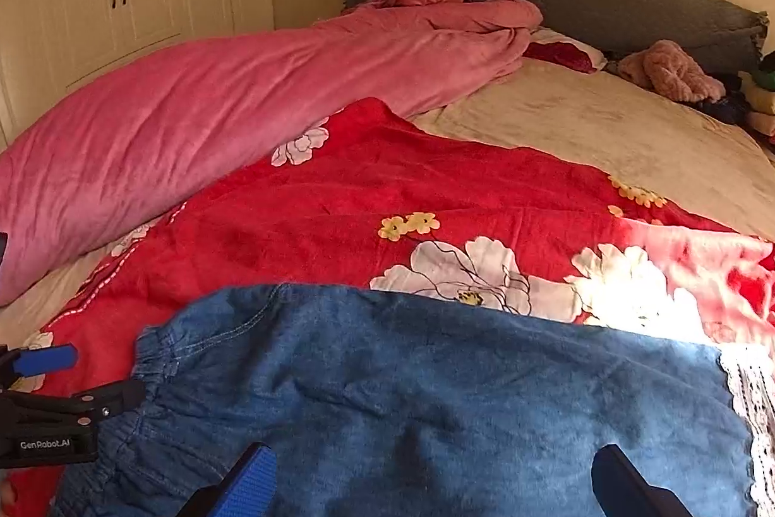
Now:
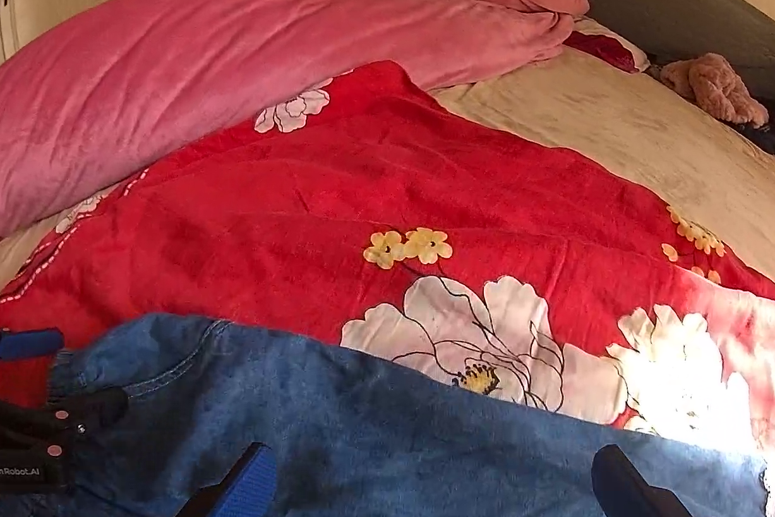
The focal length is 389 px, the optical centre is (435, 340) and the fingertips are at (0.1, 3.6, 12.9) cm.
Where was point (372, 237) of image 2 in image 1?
[382, 222]
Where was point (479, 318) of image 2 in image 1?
[464, 265]
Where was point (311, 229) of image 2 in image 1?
[338, 222]
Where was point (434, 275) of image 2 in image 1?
[429, 241]
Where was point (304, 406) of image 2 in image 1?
[350, 328]
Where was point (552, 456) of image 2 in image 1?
[524, 333]
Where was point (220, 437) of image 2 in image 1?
[292, 352]
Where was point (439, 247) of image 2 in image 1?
[430, 222]
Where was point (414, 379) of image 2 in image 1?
[424, 300]
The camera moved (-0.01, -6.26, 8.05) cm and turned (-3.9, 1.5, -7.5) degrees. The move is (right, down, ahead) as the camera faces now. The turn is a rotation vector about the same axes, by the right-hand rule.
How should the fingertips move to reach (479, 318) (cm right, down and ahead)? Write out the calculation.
In image 1: (464, 265)
Lens distortion: small
With the camera's turn undone = (464, 265) rotated by (3.9, -1.5, 7.5) degrees = (466, 241)
Shift in y = 241 - 318 = -77 px
Pixels from centre = 241 - 340 = -99 px
Depth = (focal length * move down - pixels from centre * move ahead) / shift = (389 * (-6.26) - (-99) * 8.05) / (-77) = (-2435.14 - (-796.95)) / (-77) = -1638.19 / (-77) = 21.3 cm
Right of the camera = (x - centre x) * depth / focal length = (479 - 435) * 21.3 / 389 = 2.4 cm
Down from the camera = (y - centre y) * depth / focal length = (318 - 340) * 21.3 / 389 = -1.2 cm
From the fingertips = (right, down, depth) - fingertips = (2.4, -1.2, 21.3) - (0.1, 3.6, 12.9) = (2.3, -4.8, 8.4) cm
Would closing now pinch that exact spot? no
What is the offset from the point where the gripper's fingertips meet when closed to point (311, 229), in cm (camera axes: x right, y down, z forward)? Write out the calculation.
In image 1: (338, 222)
Lens distortion: small
With the camera's turn undone = (338, 222) rotated by (3.9, -1.5, 7.5) degrees = (343, 179)
Shift in y = 179 - 229 = -50 px
Pixels from centre = 179 - 340 = -161 px
Depth = (focal length * move down - pixels from centre * move ahead) / shift = (389 * (-6.26) - (-161) * 8.05) / (-50) = (-2435.14 - (-1296.05)) / (-50) = -1139.09 / (-50) = 22.8 cm
Right of the camera ~ -7.8 cm
Down from the camera ~ -7.0 cm
From the fingertips = (right, down, depth) - fingertips = (-7.8, -7.0, 22.8) - (0.1, 3.6, 12.9) = (-7.9, -10.6, 9.9) cm
Would closing now pinch that exact spot? no
